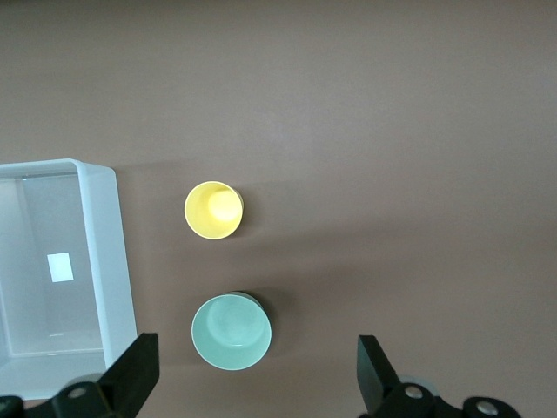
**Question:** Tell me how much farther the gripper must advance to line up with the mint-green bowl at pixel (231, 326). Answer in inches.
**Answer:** Still 14.6 in.

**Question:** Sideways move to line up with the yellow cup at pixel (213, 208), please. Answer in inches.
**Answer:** That's 3.7 in to the left.

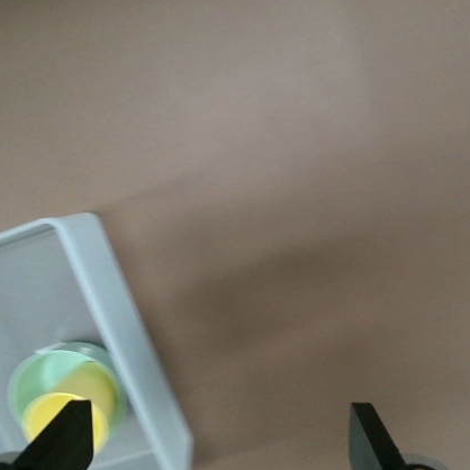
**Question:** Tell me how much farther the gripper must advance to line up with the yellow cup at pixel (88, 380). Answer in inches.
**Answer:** Still 11.1 in.

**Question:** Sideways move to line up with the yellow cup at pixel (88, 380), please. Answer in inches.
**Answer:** That's 6.3 in to the left.

